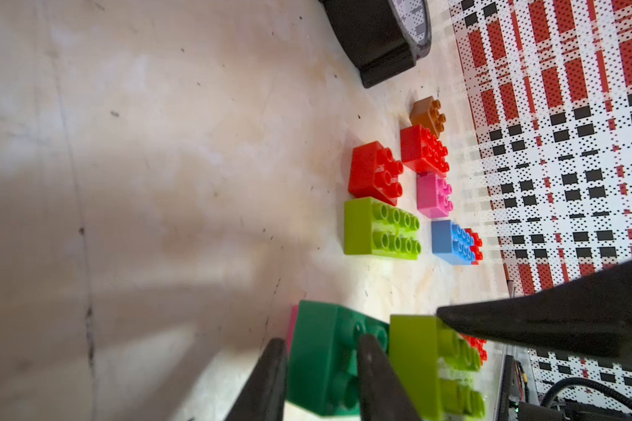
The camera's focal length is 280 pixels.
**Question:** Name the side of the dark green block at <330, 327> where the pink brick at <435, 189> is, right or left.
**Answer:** Right.

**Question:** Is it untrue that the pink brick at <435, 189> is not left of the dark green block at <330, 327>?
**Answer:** No.

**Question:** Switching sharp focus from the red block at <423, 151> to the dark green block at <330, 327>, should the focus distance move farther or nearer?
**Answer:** Nearer.

